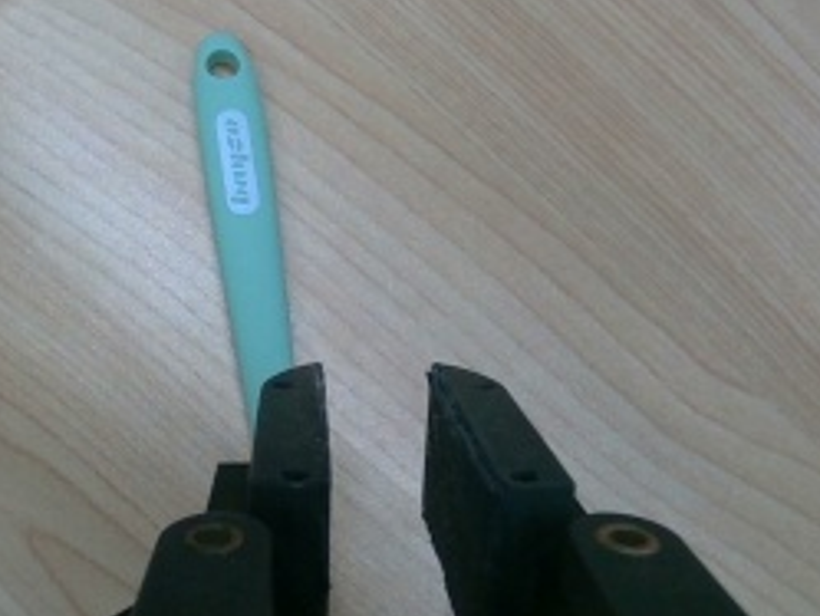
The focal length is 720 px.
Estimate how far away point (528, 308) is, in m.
0.164
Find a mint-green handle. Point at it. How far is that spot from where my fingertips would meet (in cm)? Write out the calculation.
Where the fingertips would meet: pixel (371, 420), depth: about 11.2 cm
Mint-green handle: pixel (232, 123), depth: about 15.8 cm
Forward = object depth - fingertip depth = 15.8 - 11.2 = 4.6 cm
Right of the fingertips: about -2.7 cm
Down from the fingertips: about -6.3 cm
Straight-line distance = sqrt(forward^2 + right^2 + down^2) = sqrt(4.6^2 + (-2.7)^2 + (-6.3)^2) = 8.3 cm
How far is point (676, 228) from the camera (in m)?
0.171
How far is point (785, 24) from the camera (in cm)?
18.3
